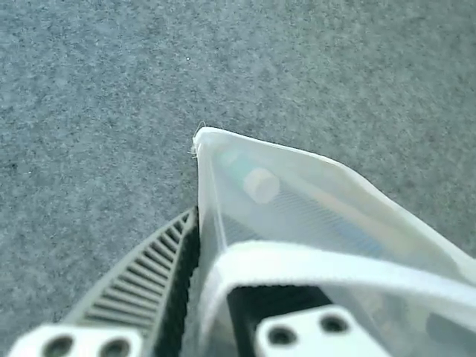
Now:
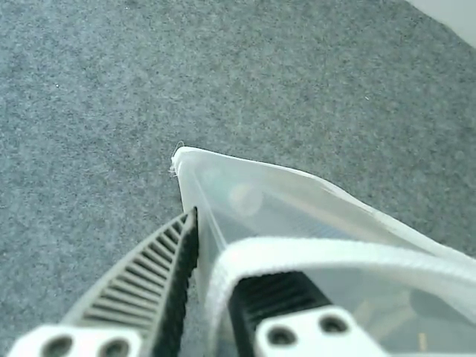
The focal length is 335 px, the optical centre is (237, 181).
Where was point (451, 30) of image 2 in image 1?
out of view
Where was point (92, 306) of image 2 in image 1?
on the gripper
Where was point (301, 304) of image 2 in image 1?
on the gripper
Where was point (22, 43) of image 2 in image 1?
out of view
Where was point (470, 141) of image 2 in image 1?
out of view
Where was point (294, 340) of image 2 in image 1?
on the gripper
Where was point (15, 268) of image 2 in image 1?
[110, 222]
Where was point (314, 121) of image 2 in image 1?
[436, 163]
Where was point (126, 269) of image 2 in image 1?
on the gripper
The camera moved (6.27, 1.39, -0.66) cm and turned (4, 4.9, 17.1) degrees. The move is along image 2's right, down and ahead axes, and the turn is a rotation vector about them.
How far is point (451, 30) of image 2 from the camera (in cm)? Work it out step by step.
Match in image 1: out of view, so can't triangulate
Depth by eye ≈ 34.0 cm
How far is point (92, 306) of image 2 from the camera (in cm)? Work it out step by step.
Match in image 1: it moves with the camera, so can't triangulate
Depth by eye ≈ 8.6 cm
